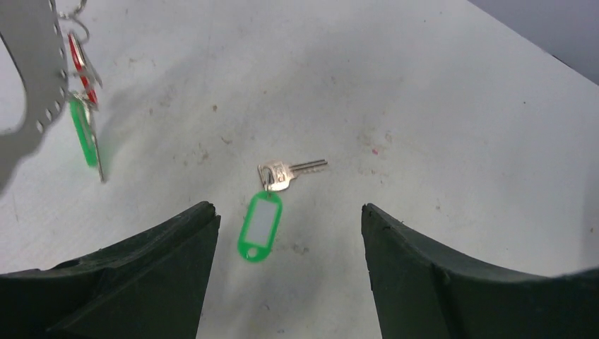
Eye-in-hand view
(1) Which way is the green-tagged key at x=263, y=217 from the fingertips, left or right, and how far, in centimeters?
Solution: 1.9 cm to the left.
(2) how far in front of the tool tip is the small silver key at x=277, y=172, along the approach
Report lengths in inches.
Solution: 2.4 in.
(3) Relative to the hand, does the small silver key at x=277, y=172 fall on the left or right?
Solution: Left.
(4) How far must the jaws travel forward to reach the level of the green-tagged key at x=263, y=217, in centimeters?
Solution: 2.7 cm.
